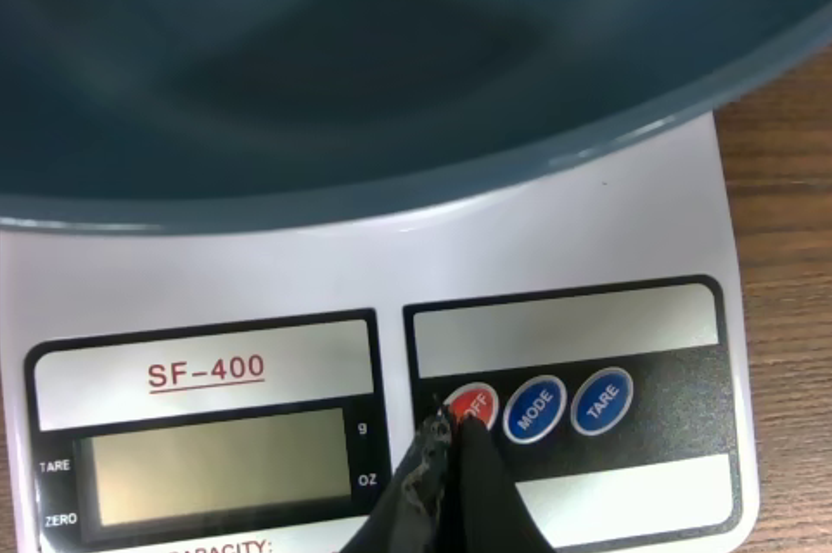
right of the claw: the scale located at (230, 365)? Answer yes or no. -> No.
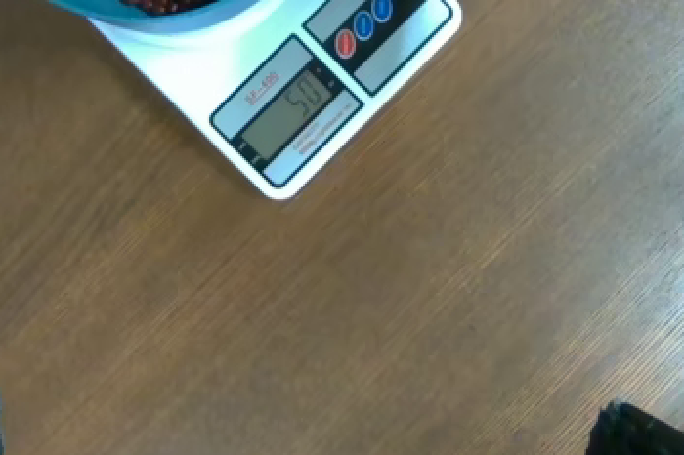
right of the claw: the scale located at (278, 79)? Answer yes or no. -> No.
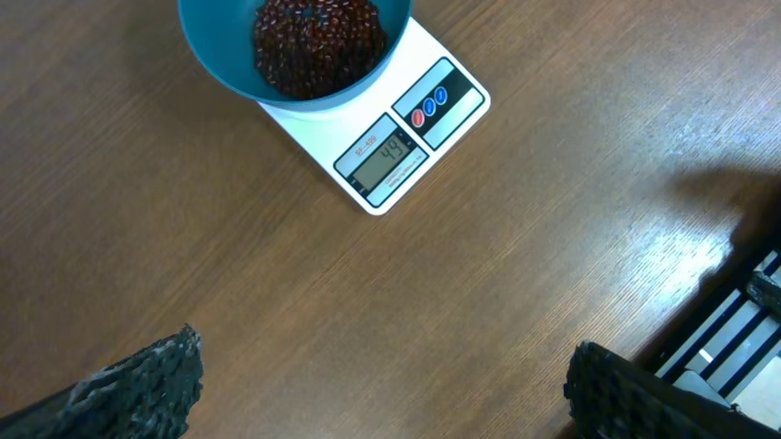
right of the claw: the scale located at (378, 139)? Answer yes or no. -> No.
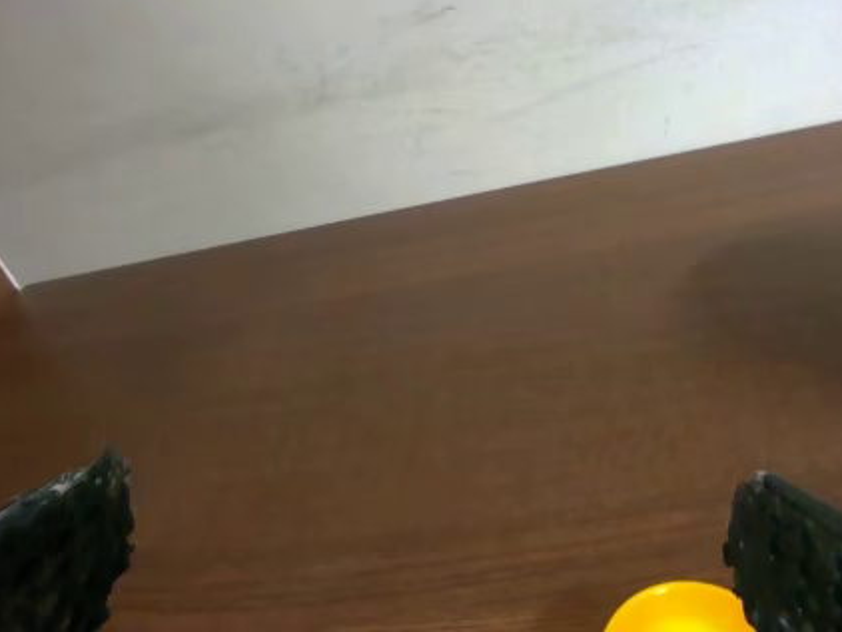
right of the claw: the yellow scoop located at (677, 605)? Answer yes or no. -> Yes.
